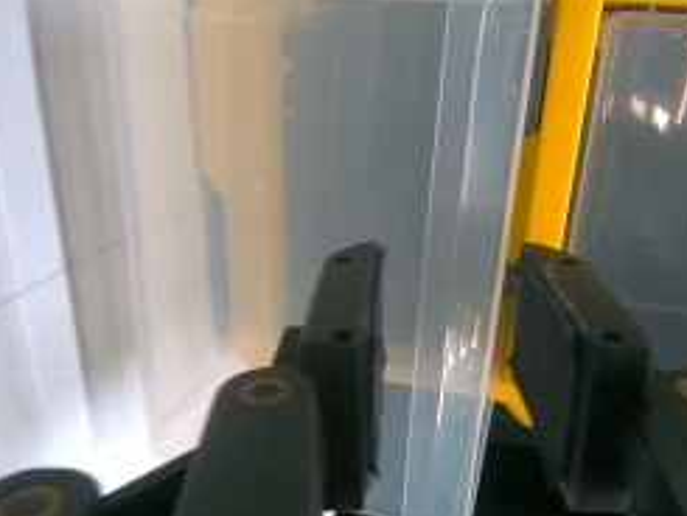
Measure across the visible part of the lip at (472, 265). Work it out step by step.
True size ≈ 1.3 cm
Edge pixels: (423, 259), (504, 269)
Size in pixels = sqrt((504 - 423)^2 + (269 - 259)^2) = 82 px
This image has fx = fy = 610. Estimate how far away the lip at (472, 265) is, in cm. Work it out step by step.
Distance = focal length * true size / size in pixels = 610 * 1.3 / 82 = 9.7 cm
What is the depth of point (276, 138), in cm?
18.5
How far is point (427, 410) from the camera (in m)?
0.11
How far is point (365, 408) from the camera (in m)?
0.08
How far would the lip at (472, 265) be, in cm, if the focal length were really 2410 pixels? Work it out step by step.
Distance = focal length * true size / size in pixels = 2410 * 1.3 / 82 = 38.2 cm
